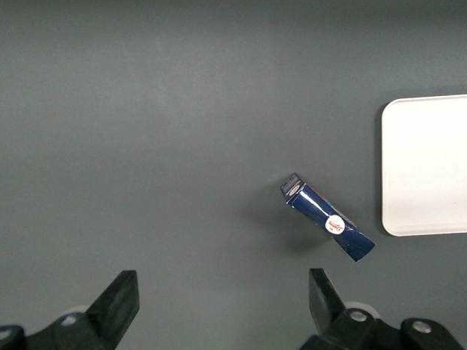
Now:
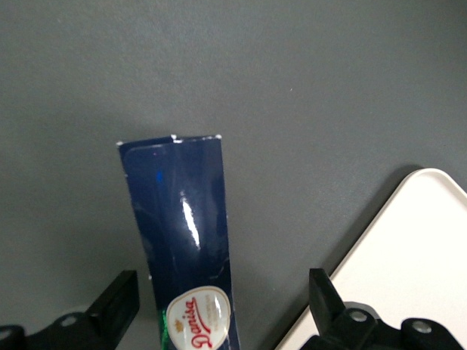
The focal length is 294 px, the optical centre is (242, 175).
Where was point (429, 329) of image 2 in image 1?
on the gripper
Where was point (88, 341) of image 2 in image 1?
on the gripper
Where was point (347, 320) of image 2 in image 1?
on the gripper
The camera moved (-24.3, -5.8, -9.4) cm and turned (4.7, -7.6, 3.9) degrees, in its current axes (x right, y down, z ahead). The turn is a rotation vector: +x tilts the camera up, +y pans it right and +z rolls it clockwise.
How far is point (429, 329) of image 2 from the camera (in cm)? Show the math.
Same point in image 1: it moves with the camera, so can't triangulate
Depth by eye ≈ 9.2 cm
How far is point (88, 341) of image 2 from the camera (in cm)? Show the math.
Same point in image 1: it moves with the camera, so can't triangulate
Depth by eye ≈ 8.7 cm
